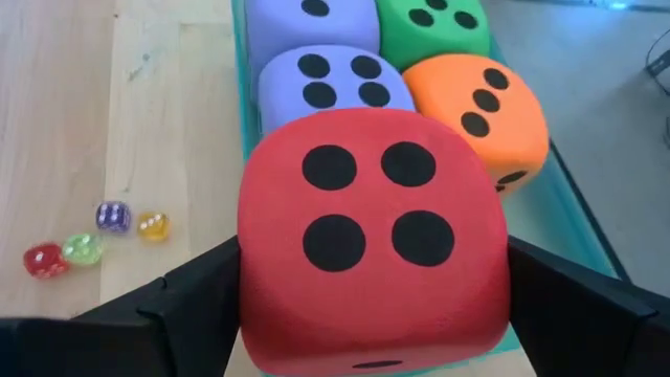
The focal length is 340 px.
To bring the jaws onto the orange die at pixel (x=482, y=100) vertically in the wrist view, the gripper should travel 3.7 cm up.
The axial distance from the jaws to the orange die at pixel (x=482, y=100) is 9.8 cm.
Taken left-right from the claw, the orange die at pixel (x=482, y=100) is located 6.9 cm to the right.
Relative to where the gripper currently aims, the green die at pixel (x=429, y=25) lies 4.5 cm to the right and 7.8 cm up.
Projected onto the approach axis, the distance from the fingertips to the green die at pixel (x=429, y=25) comes to 13.2 cm.
